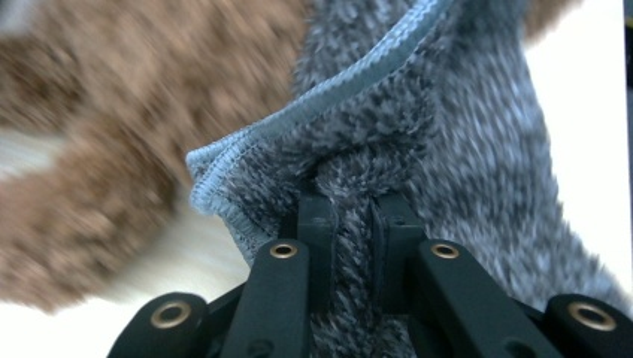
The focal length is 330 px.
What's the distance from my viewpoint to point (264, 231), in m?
0.097 m.
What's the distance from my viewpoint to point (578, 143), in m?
0.207 m.
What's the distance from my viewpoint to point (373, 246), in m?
0.084 m.
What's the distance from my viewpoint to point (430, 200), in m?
0.100 m.
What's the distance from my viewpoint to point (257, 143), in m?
0.092 m.
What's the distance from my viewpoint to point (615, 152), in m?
0.208 m.
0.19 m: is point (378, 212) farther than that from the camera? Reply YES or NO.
NO.
